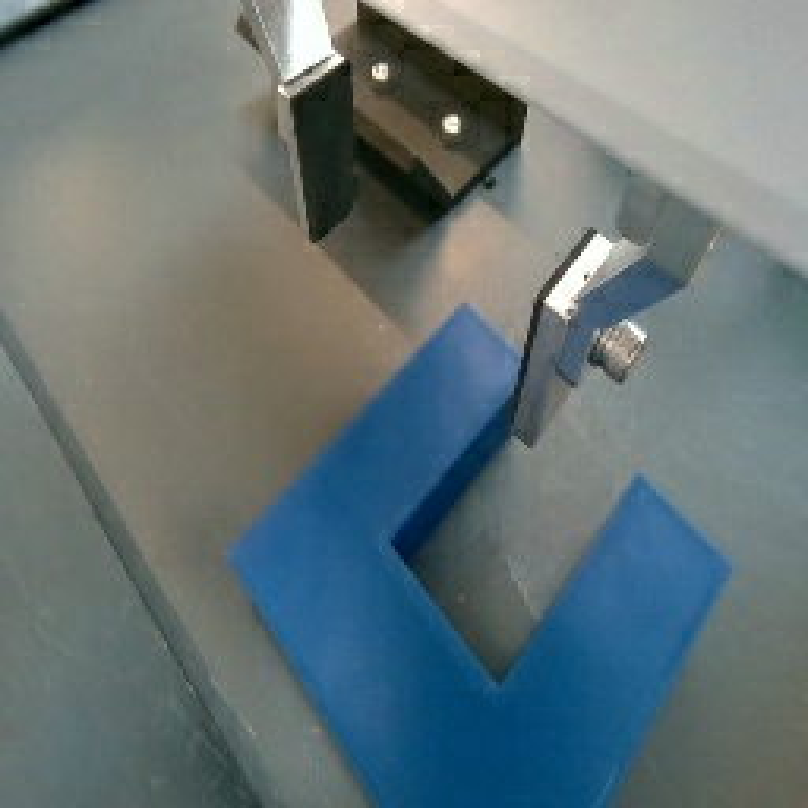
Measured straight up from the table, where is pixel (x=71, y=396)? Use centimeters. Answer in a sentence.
Its height is 0 cm.

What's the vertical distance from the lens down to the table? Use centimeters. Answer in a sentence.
The camera is at 16 cm.

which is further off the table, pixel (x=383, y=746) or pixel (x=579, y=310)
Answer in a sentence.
Pixel (x=579, y=310) is higher.

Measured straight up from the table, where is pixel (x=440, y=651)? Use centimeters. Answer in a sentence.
It's 3 cm up.

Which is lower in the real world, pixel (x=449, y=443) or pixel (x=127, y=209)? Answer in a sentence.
It's pixel (x=127, y=209).

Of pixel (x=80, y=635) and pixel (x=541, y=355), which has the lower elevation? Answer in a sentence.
Pixel (x=80, y=635) is lower.

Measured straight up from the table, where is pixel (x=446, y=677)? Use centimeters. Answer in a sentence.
Its height is 3 cm.

